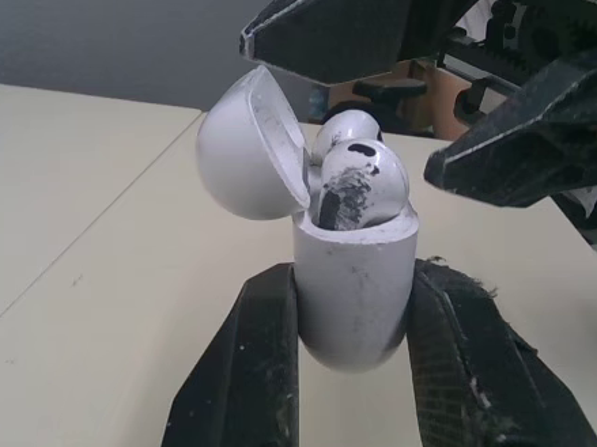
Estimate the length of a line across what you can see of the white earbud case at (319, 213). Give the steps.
True size ≈ 4.8 cm
Opposite edges: (237, 83), (399, 341)
Size in the image = √((399 − 237)² + (341 − 83)²) = 305 px
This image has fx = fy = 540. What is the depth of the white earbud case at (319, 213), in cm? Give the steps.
Distance from the camera = focal length × true size ÷ size in the image = 540 × 4.8 ÷ 305 = 8.5 cm
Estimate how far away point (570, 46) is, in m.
0.129
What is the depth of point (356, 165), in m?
0.079
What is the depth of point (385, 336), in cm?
8.5
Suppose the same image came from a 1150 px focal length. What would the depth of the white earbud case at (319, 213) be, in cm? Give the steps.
Distance from the camera = focal length × true size ÷ size in the image = 1150 × 4.8 ÷ 305 = 18.1 cm
